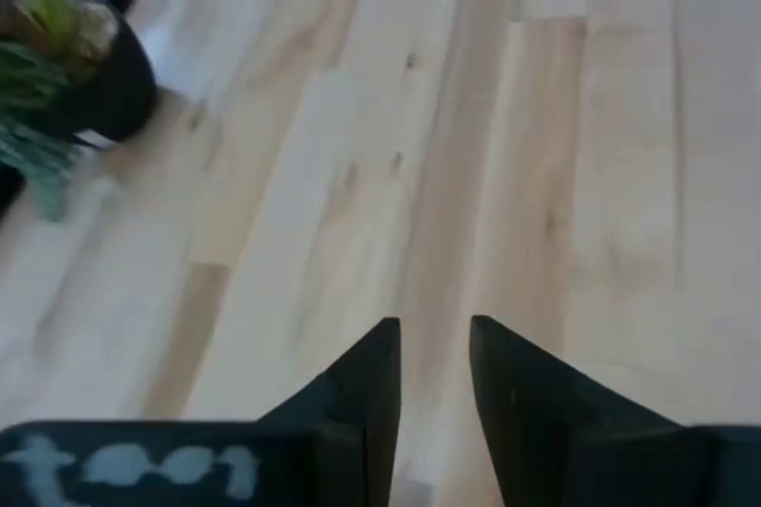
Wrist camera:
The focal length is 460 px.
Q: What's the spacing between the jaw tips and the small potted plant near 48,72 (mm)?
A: 299 mm away.
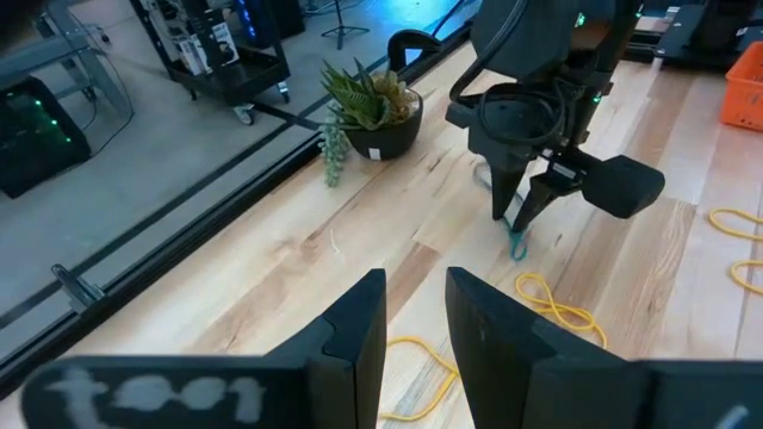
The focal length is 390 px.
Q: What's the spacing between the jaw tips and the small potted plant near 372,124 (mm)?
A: 335 mm away.
